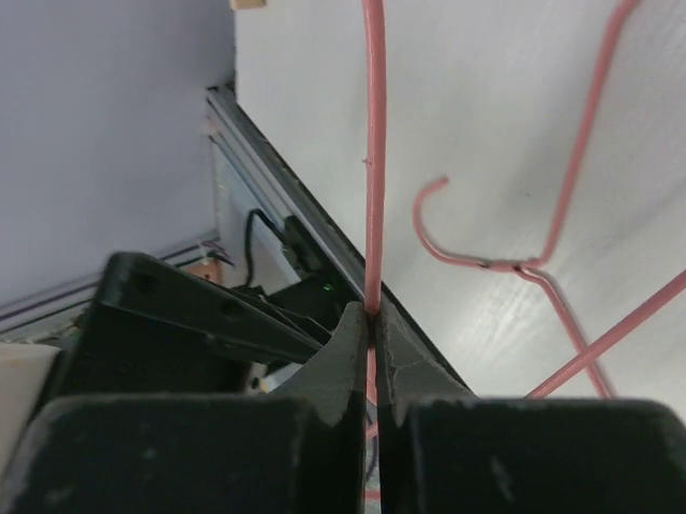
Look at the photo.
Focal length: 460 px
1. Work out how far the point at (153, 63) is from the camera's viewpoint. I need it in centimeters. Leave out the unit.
54.2
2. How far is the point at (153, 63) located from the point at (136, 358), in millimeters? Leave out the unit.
464
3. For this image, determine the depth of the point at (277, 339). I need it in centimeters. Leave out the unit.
18.6
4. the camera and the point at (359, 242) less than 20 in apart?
yes
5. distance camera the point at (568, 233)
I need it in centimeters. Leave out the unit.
23.3
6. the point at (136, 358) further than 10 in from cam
no
